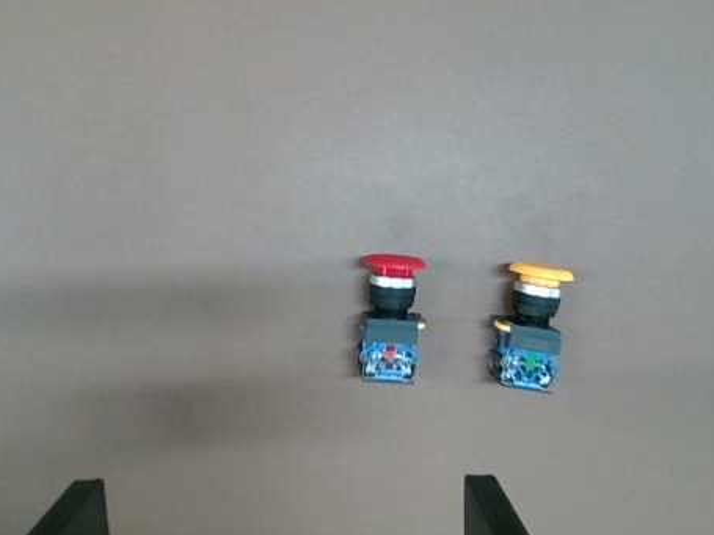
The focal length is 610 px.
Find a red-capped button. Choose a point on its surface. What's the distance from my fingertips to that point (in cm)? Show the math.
Where the fingertips would meet: pixel (285, 487), depth ≈ 16.4 cm
Red-capped button: pixel (386, 264), depth ≈ 36.5 cm
Ahead = object depth − fingertip depth = 36.5 − 16.4 = 20.1 cm
Right of the fingertips ≈ 4.8 cm
Down from the fingertips ≈ -6.1 cm
Total distance = √(ahead² + right² + down²) = √(20.1² + 4.8² + (-6.1)²) = 21.5 cm
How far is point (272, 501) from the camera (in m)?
0.402
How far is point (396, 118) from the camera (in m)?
0.388
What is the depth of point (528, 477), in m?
0.404
